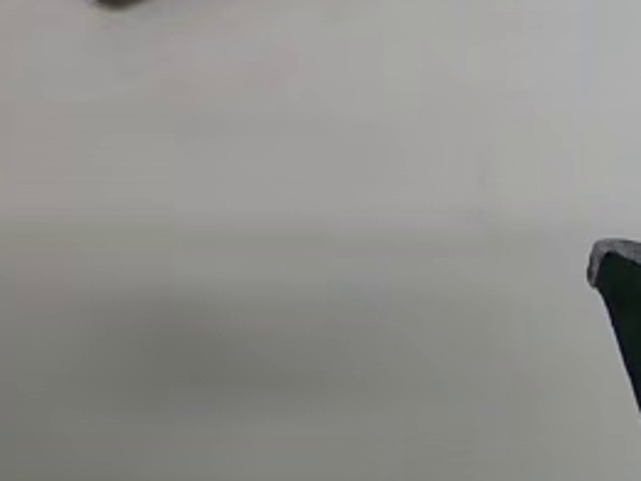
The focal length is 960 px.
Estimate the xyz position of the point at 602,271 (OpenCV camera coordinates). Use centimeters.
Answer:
(2.9, 0.3, 10.5)

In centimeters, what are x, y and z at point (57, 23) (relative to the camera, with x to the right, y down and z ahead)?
(-6.6, -5.5, 23.1)

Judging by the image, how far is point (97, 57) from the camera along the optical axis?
0.733 ft

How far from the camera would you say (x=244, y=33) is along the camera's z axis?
0.758 feet

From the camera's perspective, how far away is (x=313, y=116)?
215 millimetres

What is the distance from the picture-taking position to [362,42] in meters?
0.231

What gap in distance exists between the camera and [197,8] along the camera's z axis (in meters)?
0.236

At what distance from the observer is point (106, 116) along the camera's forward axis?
21.1 cm

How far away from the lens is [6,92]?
0.214 metres

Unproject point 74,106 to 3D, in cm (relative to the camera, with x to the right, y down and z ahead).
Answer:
(-5.7, -3.1, 21.2)

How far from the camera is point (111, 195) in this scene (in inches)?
7.73

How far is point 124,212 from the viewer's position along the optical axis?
19.3 cm
